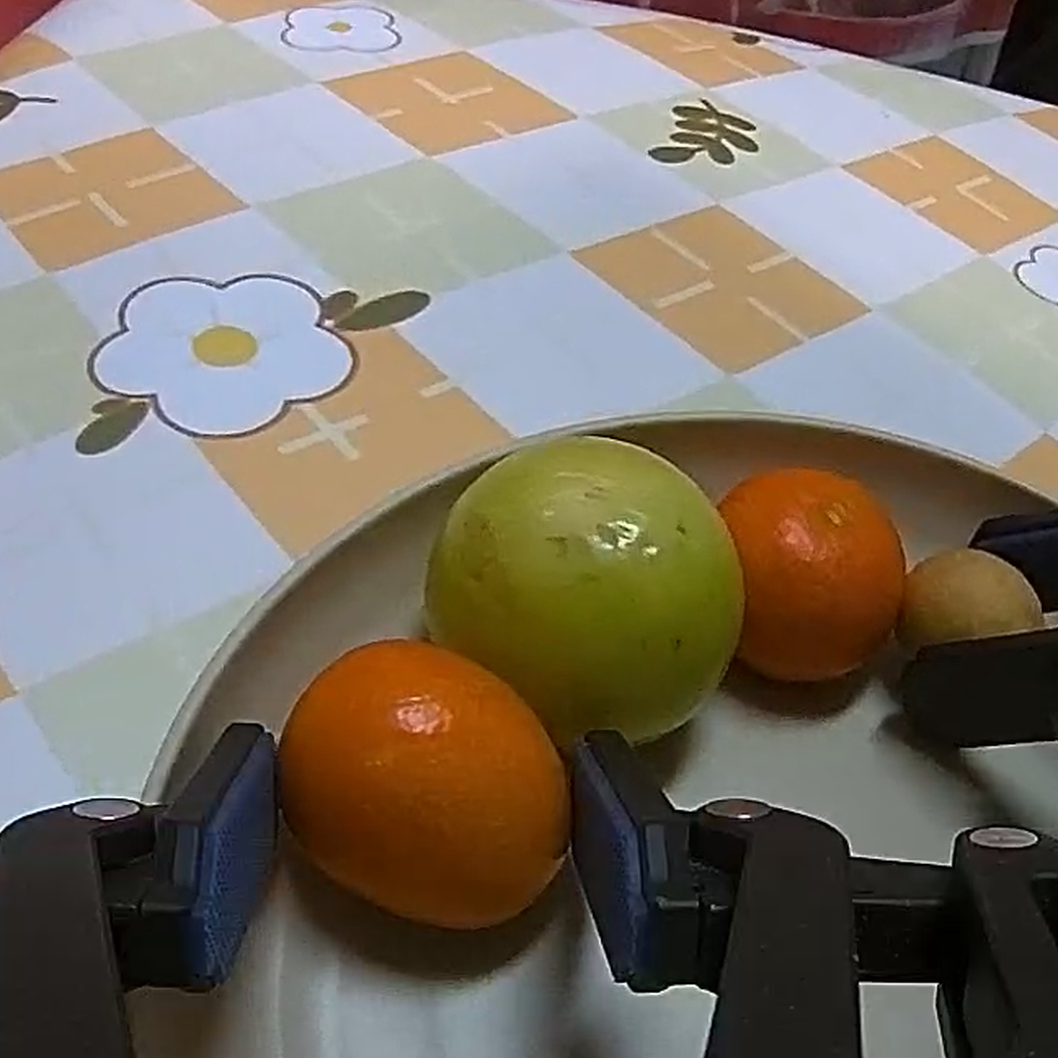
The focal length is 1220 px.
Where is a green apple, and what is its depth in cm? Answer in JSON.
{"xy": [582, 570], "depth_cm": 17.0}
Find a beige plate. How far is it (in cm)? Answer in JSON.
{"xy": [345, 996], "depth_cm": 15.9}
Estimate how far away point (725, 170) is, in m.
0.345
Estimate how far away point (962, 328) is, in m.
0.298
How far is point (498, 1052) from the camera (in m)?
0.157
